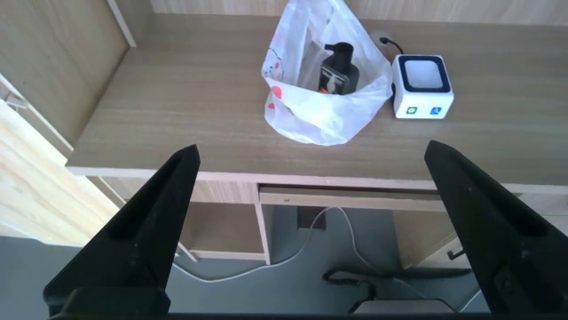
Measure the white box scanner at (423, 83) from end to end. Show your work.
Physical span ≈ 12.2 cm
Opposite edges: (423, 55), (423, 118)
Span in the image = 118 - 55 = 63 px
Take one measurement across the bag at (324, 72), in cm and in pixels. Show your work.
Physical span ≈ 23.8 cm
Opposite edges: (262, 72), (391, 72)
Span in the image = 391 - 262 = 129 px
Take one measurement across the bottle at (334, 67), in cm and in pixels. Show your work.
Physical span ≈ 5.9 cm
Opposite edges: (321, 66), (358, 70)
Span in the image = √((358 - 321)² + (70 - 66)²) = 37 px
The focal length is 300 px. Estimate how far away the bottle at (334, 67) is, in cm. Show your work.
Depth = focal length · physical span / span in the image = 300 · 5.9 / 37 = 47.8 cm
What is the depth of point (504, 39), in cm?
70.4
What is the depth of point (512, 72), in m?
0.638
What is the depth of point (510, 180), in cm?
48.6
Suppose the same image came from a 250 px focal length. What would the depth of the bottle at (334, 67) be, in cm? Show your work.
Depth = focal length · physical span / span in the image = 250 · 5.9 / 37 = 39.9 cm
